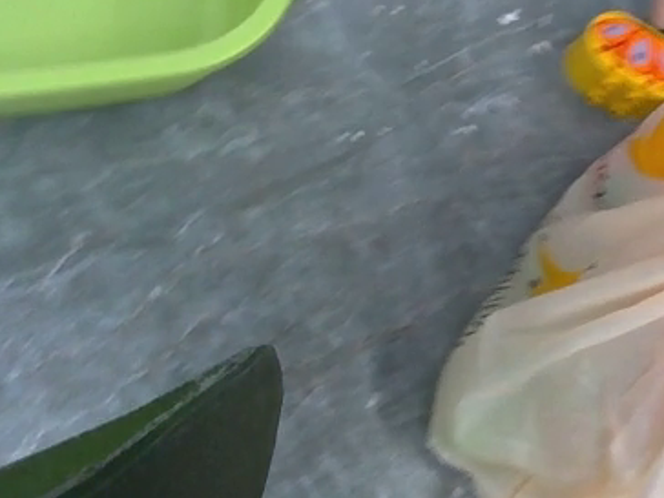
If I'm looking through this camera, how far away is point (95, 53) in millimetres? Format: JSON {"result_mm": 385}
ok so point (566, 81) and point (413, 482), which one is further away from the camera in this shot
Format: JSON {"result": "point (566, 81)"}
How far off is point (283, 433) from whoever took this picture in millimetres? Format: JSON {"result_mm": 362}
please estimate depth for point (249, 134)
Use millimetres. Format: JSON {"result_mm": 394}
